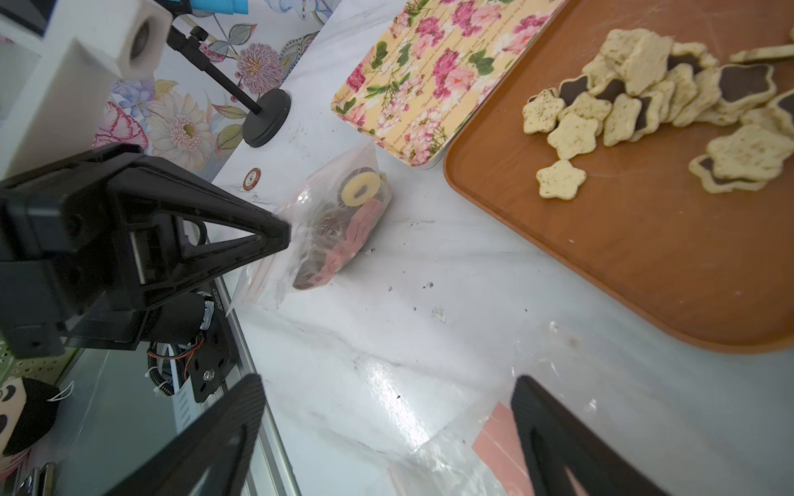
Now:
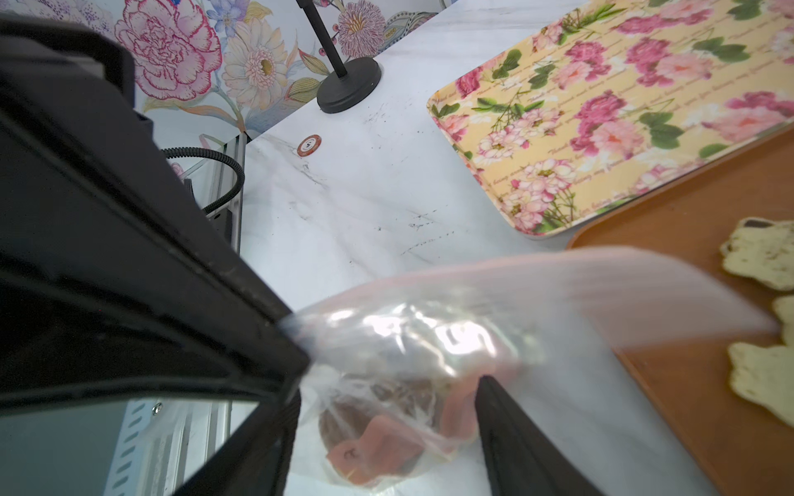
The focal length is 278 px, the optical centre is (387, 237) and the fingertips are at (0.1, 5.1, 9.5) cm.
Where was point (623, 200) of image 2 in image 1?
[468, 117]
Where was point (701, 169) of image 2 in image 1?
[503, 78]
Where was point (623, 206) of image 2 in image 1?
[468, 120]
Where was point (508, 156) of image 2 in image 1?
[398, 121]
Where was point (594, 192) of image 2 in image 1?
[455, 121]
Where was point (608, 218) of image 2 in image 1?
[463, 132]
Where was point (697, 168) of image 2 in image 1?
[501, 78]
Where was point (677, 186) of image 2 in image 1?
[495, 94]
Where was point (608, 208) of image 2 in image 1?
[461, 125]
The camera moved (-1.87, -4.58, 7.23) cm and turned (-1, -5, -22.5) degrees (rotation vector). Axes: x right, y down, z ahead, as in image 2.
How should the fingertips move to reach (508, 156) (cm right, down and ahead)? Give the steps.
In image 1: (398, 121)
Lens distortion: small, but non-square pixels can throw off triangulation
Estimated depth ≈ 24.7 cm
Right of the camera ≈ 10.8 cm
Down from the camera ≈ -6.7 cm
Offset = (right, down, depth) − fingertips = (10.8, -6.7, 24.7) − (0.1, 5.1, 9.5) = (10.7, -11.8, 15.2) cm
Between the fingers? no
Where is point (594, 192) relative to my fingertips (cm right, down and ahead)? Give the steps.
In image 1: (455, 121)
Lens distortion: small, but non-square pixels can throw off triangulation
Estimated depth ≈ 19.9 cm
Right of the camera ≈ 14.9 cm
Down from the camera ≈ -3.0 cm
Offset = (right, down, depth) − fingertips = (14.9, -3.0, 19.9) − (0.1, 5.1, 9.5) = (14.8, -8.1, 10.4) cm
Between the fingers? no
